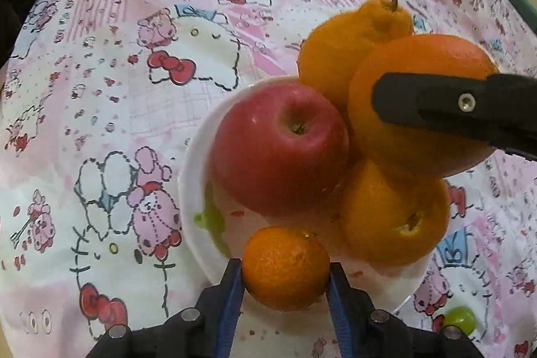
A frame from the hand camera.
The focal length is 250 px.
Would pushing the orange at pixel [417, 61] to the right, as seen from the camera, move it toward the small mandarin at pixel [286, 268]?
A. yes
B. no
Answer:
B.
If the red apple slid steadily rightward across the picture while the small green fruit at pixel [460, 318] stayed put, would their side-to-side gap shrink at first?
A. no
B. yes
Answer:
B.
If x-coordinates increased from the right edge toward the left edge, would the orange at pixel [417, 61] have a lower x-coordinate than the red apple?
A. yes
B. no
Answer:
A.
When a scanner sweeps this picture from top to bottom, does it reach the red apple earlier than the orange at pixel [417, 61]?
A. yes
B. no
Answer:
B.
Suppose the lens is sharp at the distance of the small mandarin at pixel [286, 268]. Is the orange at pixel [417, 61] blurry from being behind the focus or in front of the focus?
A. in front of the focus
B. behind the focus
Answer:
A.
